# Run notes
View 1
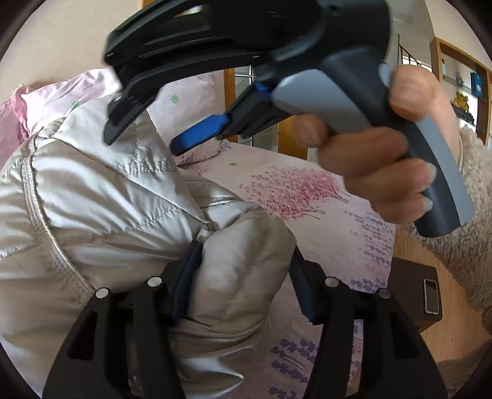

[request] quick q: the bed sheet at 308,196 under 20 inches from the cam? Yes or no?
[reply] Yes
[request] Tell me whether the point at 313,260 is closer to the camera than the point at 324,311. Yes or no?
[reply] No
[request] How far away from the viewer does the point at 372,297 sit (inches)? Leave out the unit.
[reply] 2.4
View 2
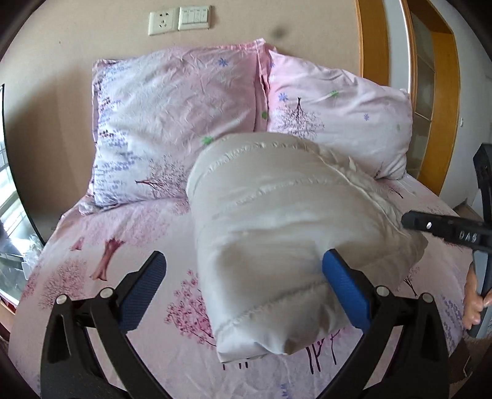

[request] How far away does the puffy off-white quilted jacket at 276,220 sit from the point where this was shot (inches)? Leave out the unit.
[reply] 5.4
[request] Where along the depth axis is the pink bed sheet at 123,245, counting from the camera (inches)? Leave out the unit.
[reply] 11.1
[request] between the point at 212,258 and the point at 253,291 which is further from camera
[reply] point at 212,258
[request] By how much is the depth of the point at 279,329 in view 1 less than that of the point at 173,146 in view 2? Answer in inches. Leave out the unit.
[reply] 8.7
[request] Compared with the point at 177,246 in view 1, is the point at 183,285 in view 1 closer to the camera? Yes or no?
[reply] Yes
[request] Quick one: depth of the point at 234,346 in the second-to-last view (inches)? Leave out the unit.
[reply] 2.9
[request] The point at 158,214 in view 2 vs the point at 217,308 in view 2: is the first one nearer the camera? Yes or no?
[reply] No
